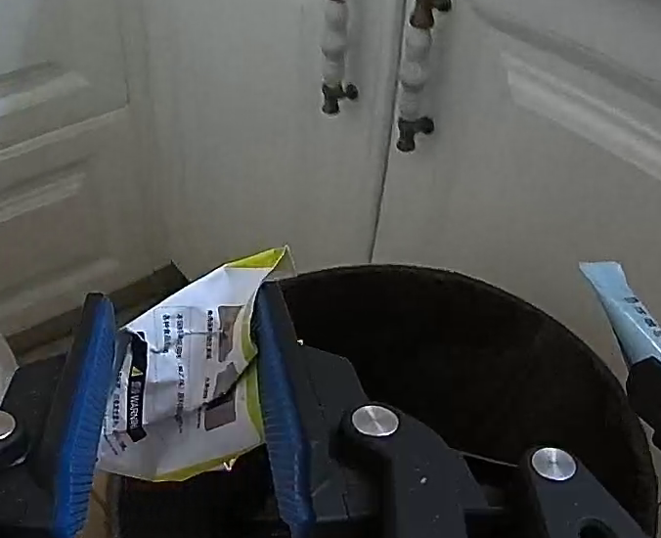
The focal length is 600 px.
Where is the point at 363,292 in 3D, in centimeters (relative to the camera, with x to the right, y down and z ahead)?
(2.0, 1.5, 36.4)

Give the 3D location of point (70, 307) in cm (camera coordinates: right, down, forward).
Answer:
(-40.7, 7.1, 89.2)

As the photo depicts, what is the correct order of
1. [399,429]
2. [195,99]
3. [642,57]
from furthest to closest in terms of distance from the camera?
[195,99], [642,57], [399,429]

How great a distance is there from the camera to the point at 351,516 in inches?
2.91

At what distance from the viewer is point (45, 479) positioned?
71 millimetres

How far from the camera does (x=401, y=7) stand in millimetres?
391

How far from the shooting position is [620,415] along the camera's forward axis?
301 mm

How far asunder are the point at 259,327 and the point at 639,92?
0.925 feet

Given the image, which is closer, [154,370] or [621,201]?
[154,370]

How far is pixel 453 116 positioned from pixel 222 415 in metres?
0.334

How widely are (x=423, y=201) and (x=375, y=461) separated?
1.314 feet

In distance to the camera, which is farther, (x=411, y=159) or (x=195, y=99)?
(x=195, y=99)

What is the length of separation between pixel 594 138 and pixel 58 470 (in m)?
0.340

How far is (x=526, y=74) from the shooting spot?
347 mm

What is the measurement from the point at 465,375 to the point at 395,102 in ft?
0.677

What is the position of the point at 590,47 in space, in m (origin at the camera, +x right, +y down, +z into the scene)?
(0.155, -0.115, 0.304)

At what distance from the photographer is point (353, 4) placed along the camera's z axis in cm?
41.5

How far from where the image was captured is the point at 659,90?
285mm

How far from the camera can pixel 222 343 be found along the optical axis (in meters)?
0.123

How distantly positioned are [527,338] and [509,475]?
0.285 metres

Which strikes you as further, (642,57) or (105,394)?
(642,57)

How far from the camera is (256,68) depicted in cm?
55.0

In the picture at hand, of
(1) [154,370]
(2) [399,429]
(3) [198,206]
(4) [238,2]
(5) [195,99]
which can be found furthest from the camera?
(3) [198,206]
